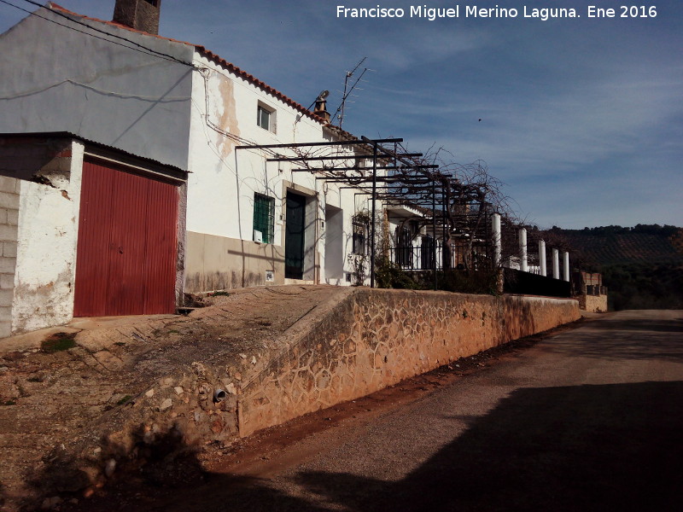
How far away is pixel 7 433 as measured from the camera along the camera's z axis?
4.05 metres

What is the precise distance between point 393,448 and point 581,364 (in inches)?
261

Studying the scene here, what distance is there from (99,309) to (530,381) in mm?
6522

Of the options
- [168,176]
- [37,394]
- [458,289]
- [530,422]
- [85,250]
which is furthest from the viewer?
[458,289]

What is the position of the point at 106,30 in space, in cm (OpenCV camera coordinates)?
(-454, -435, 1058)

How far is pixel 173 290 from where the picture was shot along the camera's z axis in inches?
350

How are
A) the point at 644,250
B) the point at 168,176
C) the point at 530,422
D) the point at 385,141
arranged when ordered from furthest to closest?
the point at 644,250 → the point at 385,141 → the point at 168,176 → the point at 530,422

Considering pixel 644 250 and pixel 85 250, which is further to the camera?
pixel 644 250

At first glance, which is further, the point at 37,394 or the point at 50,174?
the point at 50,174

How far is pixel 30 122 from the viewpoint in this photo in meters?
11.0

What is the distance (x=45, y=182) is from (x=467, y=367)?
25.7 ft

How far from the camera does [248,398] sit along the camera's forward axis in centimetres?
534

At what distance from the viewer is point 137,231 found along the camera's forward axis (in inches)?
319

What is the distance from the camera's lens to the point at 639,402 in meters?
6.84

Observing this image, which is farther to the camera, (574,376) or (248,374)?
(574,376)

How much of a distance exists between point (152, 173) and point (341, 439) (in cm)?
513

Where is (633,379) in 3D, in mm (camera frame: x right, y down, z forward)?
(4538, 1920, 8539)

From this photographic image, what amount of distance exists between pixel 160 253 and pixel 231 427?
431 centimetres

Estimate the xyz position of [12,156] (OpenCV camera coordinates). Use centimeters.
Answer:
(-429, -130, 716)

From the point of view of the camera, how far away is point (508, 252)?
20203mm

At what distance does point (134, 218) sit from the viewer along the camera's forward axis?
8.05 metres

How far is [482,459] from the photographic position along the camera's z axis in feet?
15.5

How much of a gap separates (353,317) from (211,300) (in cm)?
264
